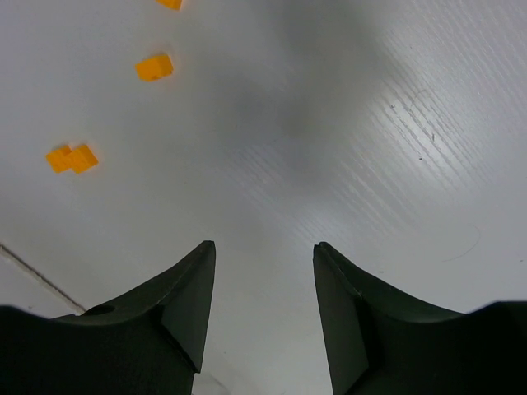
- Which is safer from a crop that removes the bottom part of the photo, the small orange brick near x=83, y=160 or the small block near x=156, y=67?
Options: the small block | the small orange brick
- the small block
- To hold on to the small orange brick near x=83, y=160 with a single half-width crop, which side should I cut away, left or right?
Options: right | left
- right
- Stitching this image onto the left end of a panorama, would the small orange brick near x=83, y=160 sit nearer the stitch line than the far edge?
Options: yes | no
- no
